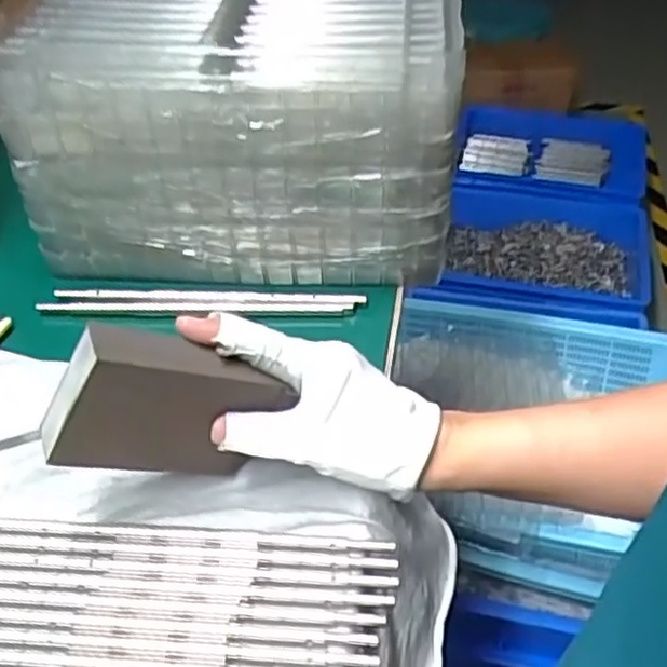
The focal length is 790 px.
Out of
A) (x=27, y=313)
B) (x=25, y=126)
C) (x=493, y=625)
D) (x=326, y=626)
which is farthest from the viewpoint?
(x=493, y=625)

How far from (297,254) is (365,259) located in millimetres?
45

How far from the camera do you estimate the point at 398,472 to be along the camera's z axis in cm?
39.0

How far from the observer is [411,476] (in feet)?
1.297

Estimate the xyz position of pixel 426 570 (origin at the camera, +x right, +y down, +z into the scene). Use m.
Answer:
(0.055, 0.140, 0.459)

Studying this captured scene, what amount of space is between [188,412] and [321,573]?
3.98 inches

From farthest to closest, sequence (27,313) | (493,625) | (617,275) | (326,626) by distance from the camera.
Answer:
(617,275) > (493,625) > (27,313) > (326,626)

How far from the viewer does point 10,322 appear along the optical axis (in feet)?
1.659

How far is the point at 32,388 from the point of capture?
18.51 inches

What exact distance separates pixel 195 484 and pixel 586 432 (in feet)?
0.679

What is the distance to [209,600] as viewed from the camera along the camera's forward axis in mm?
369

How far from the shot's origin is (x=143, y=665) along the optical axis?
345 mm

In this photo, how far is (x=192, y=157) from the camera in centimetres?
47.2

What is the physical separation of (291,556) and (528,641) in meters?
0.580

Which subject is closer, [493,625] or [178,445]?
[178,445]

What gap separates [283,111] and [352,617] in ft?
0.908

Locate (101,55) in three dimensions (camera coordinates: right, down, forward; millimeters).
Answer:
(-130, -156, 452)

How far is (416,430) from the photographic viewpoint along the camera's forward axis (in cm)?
39.9

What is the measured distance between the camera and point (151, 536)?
0.391 meters

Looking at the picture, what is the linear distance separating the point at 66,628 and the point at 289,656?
106 mm

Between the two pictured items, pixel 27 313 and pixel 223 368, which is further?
pixel 27 313

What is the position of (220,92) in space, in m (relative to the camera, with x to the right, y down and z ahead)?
(-0.063, -0.134, 0.448)

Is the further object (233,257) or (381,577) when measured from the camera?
(233,257)
